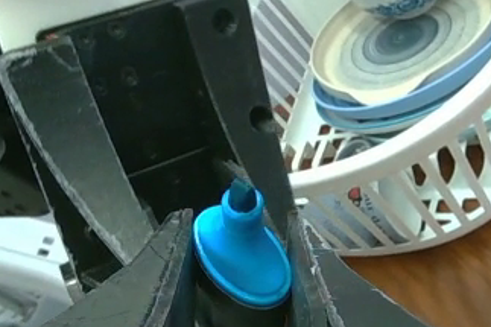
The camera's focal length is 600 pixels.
- State the distance between the gripper fingertips and the blue pen cap. Measure in centimeters. Just the number.
= 2.2
